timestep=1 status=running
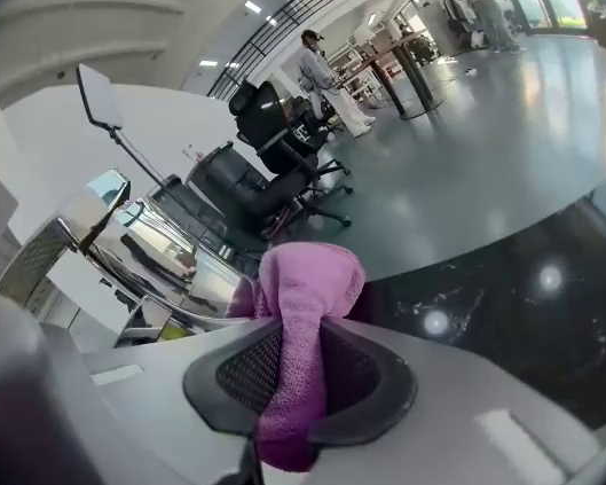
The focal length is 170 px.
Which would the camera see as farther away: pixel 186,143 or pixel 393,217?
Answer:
Out of pixel 186,143 and pixel 393,217, the one further from the camera is pixel 186,143.
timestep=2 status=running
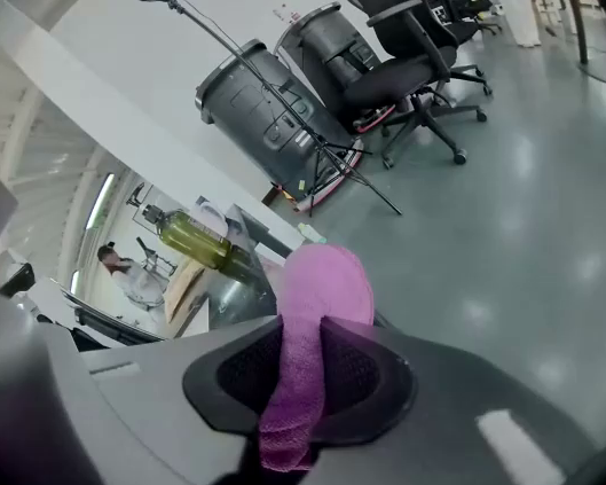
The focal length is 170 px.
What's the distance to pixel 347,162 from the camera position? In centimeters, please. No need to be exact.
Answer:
The camera sees pixel 347,162 at a depth of 106 cm.
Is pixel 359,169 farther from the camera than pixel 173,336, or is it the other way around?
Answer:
Comparing pixel 359,169 with pixel 173,336, the object at greater depth is pixel 359,169.
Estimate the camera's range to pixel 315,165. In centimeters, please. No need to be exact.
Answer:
The camera sees pixel 315,165 at a depth of 98 cm.
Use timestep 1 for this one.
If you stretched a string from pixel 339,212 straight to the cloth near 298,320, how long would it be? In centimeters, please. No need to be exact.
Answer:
Between pixel 339,212 and the cloth near 298,320, the distance is 121 cm.
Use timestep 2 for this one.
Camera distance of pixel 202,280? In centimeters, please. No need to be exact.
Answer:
From where the picture was taken, pixel 202,280 is about 34 cm away.
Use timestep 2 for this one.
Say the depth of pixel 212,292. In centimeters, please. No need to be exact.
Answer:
Pixel 212,292 lies at roughly 28 cm from the camera.
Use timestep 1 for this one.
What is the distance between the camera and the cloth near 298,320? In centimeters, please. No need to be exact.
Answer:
The estimated depth of the cloth near 298,320 from the camera is 10 cm.
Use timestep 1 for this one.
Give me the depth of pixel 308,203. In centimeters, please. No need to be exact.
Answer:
Along the camera's viewing axis, pixel 308,203 is 125 cm out.
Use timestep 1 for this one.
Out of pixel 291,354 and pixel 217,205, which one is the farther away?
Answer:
Between pixel 217,205 and pixel 291,354, the one that lies farther from the camera is pixel 217,205.
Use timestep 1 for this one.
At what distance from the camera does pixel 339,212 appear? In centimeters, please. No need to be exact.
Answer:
The distance from the camera to pixel 339,212 is 125 cm.
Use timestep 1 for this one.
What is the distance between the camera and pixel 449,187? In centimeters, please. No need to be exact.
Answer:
The distance between the camera and pixel 449,187 comes out to 74 cm.
